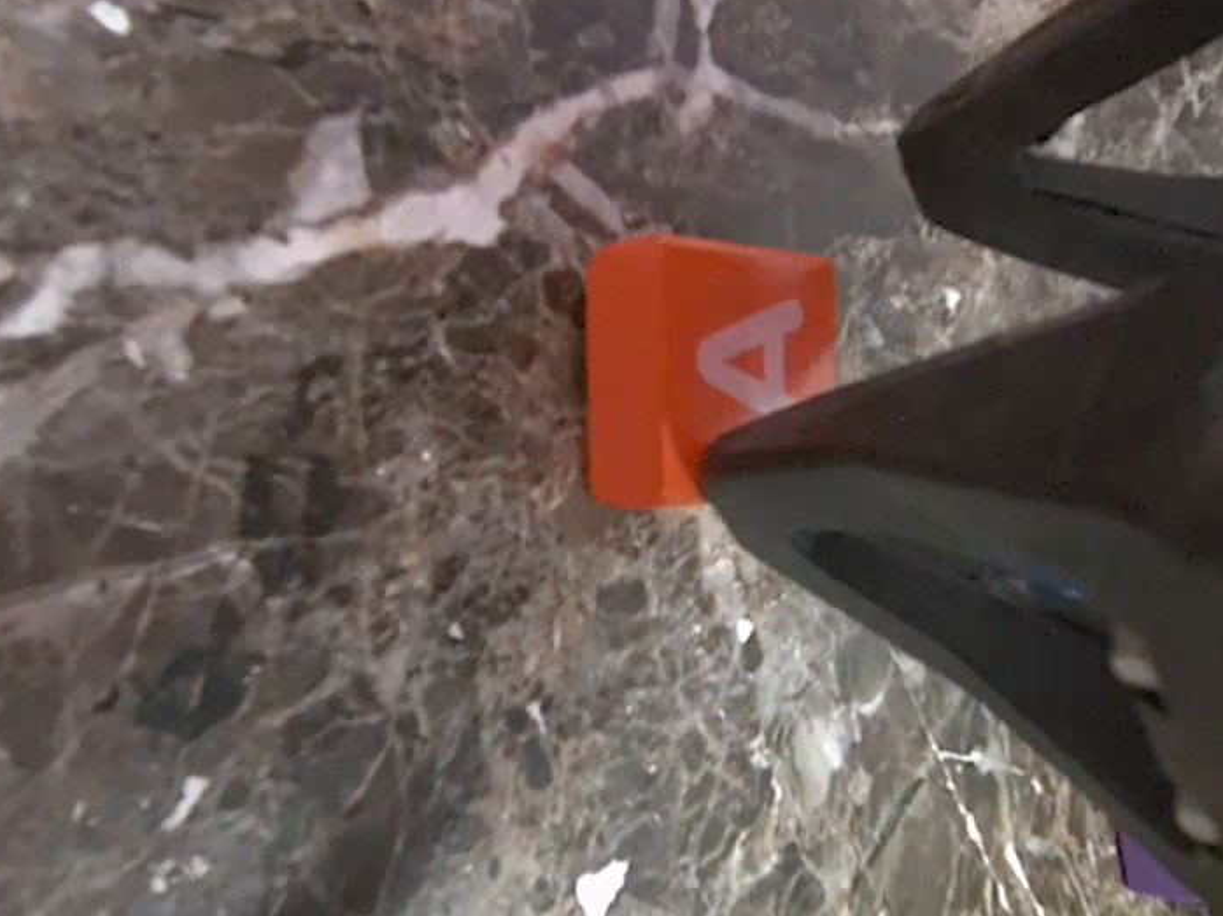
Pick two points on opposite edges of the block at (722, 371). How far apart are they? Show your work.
Physical size ≈ 3.1 cm
Opposite edges: (587, 371), (834, 371)
Size in the image = 834 - 587 = 247 px
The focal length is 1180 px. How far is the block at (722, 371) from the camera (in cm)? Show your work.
Distance from the camera = focal length · physical size / size in the image = 1180 · 3.1 / 247 = 14.8 cm
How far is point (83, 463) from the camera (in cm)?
10.9
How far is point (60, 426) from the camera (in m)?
0.11
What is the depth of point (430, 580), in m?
0.13
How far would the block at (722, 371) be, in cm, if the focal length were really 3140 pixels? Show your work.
Distance from the camera = focal length · physical size / size in the image = 3140 · 3.1 / 247 = 39.4 cm
